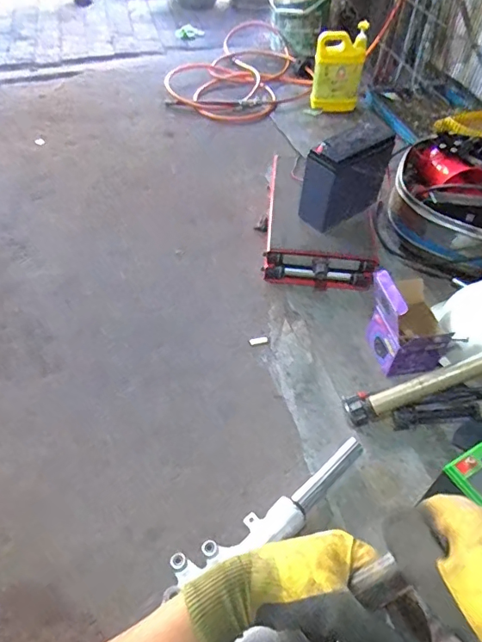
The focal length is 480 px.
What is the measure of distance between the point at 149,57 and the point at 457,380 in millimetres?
1704

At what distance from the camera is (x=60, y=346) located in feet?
3.049

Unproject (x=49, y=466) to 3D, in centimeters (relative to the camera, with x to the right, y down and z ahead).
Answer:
(-30.8, 23.5, 77.3)

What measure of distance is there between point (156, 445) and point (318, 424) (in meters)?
0.279

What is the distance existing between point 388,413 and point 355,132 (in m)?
0.569

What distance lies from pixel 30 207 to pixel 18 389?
0.564 metres

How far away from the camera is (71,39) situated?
2.003 metres

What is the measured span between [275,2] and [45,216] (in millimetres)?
1210

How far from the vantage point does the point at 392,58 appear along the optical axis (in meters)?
1.657

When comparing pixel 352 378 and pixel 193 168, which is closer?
pixel 352 378

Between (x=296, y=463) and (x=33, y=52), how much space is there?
187.7 cm

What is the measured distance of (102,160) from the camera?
1.330 metres

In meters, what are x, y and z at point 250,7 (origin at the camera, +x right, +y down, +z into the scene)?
(0.042, -1.458, 2.231)

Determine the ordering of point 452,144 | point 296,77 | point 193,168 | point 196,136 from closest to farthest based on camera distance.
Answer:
point 452,144 → point 193,168 → point 196,136 → point 296,77

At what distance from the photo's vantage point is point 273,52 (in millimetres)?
1910

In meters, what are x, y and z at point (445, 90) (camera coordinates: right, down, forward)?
(0.688, -0.775, 1.616)

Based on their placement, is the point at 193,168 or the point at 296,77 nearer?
the point at 193,168

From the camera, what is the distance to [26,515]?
72.8cm

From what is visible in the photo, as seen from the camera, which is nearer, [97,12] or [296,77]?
[296,77]

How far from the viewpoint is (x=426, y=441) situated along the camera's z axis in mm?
824

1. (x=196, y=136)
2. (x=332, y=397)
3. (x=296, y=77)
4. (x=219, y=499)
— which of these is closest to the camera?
(x=219, y=499)

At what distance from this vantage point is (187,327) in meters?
0.971

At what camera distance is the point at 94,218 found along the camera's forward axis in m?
1.197
